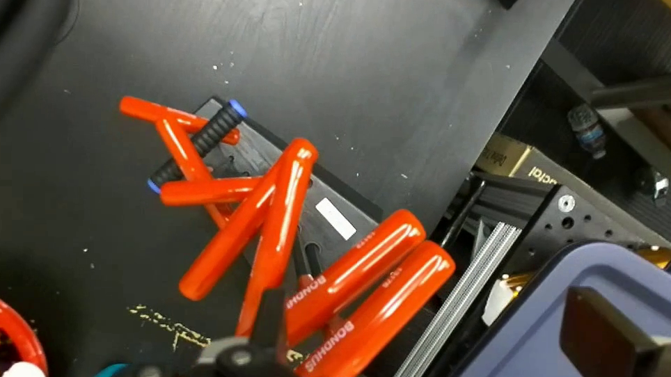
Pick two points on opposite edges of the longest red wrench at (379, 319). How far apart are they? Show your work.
Physical size ≈ 1.9 cm
Opposite edges: (363, 303), (395, 335)
Size in pixels = sqrt((395 - 363)^2 + (335 - 303)^2) = 45 px
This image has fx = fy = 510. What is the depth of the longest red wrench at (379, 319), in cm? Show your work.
Depth = focal length * physical size / size in pixels = 510 * 1.9 / 45 = 21.5 cm
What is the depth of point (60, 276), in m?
0.505
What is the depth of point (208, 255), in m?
0.262
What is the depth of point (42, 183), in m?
0.484
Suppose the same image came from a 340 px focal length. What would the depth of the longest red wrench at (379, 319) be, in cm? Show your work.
Depth = focal length * physical size / size in pixels = 340 * 1.9 / 45 = 14.4 cm
